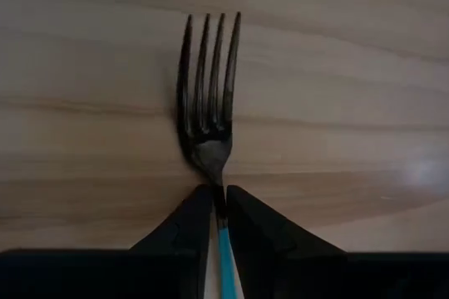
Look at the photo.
The blue-handled fork at [210, 116] is how far from the camera? Report lengths in millimetres. A rough figure will do. Don't use digits.
Answer: Ninety-five millimetres.
By how much, and which way, is the blue-handled fork at [210, 116] off to the side of the gripper? Report lengths in millimetres. A rough figure will do. Don't use digits.
Answer: Left by five millimetres.
Teleop check: in the wrist view, should I jog up or down to line up with the blue-handled fork at [210, 116], and how far? Report lengths in millimetres. A rough figure will do. Don't use digits.
Answer: Up by thirty-five millimetres.
